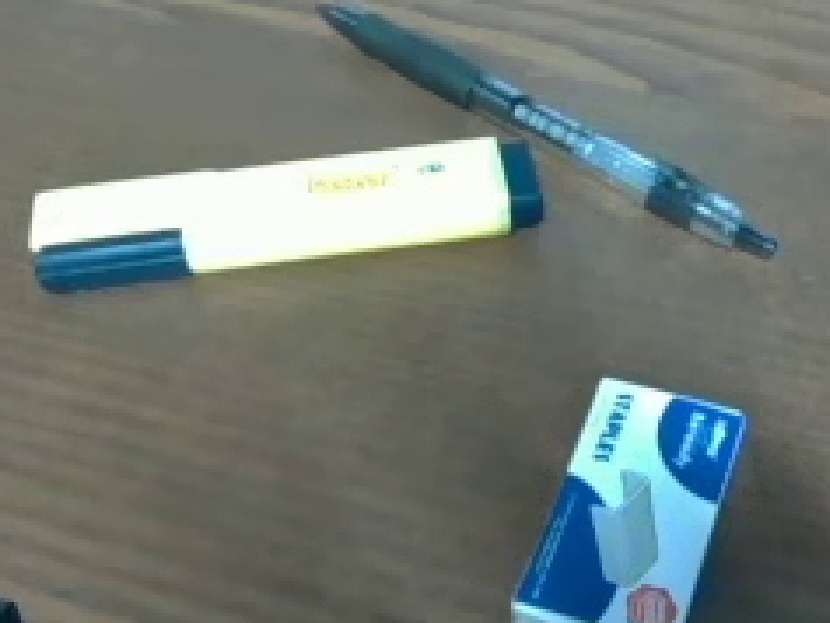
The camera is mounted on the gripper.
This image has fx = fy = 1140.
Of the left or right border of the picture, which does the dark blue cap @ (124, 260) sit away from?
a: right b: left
a
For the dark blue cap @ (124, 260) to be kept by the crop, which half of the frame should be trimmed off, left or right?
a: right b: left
a
